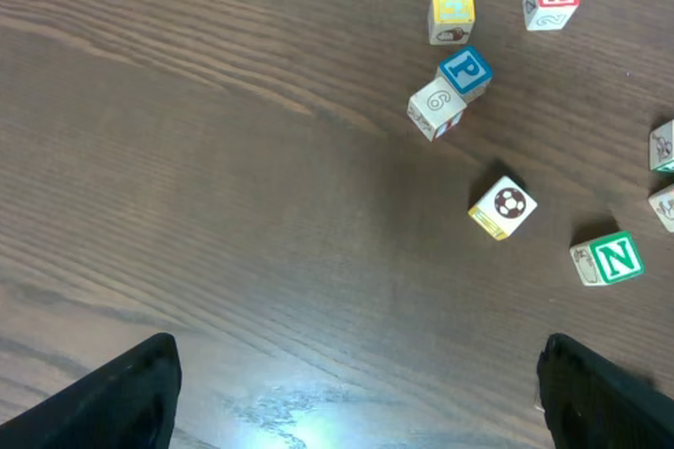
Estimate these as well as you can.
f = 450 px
Prompt: To drag a cursor across this photo from the yellow-topped cube located at (x=451, y=13) to the green-lettered cube located at (x=606, y=258), which way would you move the mouse, left or right?
Response: right

Prompt: If the image were flipped horizontally, which would be further left, the green-lettered cube located at (x=606, y=258) or the blue-lettered cube located at (x=466, y=70)?
Response: the green-lettered cube

